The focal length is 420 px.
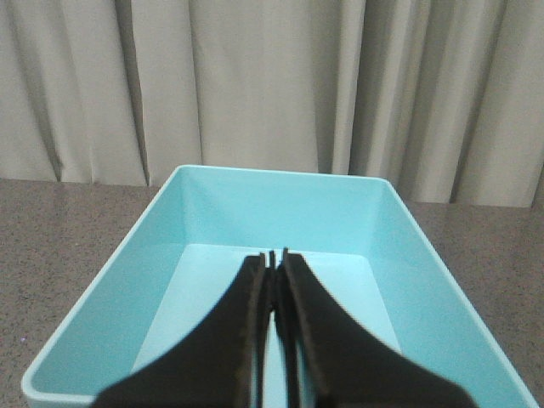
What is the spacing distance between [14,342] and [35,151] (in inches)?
15.34

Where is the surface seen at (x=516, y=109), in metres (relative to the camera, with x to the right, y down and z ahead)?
(0.365, -0.114, 0.631)

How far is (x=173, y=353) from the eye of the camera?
0.069 m

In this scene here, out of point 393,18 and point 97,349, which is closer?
point 97,349

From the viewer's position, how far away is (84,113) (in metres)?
0.619

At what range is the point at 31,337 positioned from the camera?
356 millimetres

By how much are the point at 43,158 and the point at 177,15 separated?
0.314 metres

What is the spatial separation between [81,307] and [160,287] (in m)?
0.159

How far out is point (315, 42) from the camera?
601 mm

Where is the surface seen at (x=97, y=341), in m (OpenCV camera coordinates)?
(-0.108, 0.096, 0.259)

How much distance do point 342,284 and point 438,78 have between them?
14.42 inches

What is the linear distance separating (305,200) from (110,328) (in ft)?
0.844

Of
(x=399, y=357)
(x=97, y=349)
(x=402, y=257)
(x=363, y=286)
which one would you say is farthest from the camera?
(x=363, y=286)

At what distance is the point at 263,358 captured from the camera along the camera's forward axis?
9.8 centimetres

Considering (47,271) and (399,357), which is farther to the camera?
(47,271)

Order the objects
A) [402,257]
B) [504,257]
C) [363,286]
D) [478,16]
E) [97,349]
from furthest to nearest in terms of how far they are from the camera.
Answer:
[478,16], [504,257], [363,286], [402,257], [97,349]

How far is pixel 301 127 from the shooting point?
2.072 ft

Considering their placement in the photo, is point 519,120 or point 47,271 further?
point 519,120

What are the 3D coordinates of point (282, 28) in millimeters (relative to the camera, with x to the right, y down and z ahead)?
(14, -216, 577)

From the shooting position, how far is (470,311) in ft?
0.836

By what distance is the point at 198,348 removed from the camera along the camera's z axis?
0.231 ft

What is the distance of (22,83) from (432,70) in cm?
61.0

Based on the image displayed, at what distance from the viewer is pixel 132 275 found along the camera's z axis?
1.044 ft
